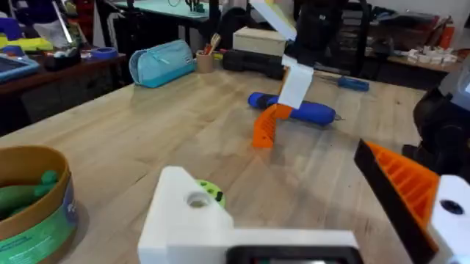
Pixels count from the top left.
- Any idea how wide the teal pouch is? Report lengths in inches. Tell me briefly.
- Something like 4.1 inches.
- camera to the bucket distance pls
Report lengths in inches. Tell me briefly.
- Somewhere near 10.8 inches.
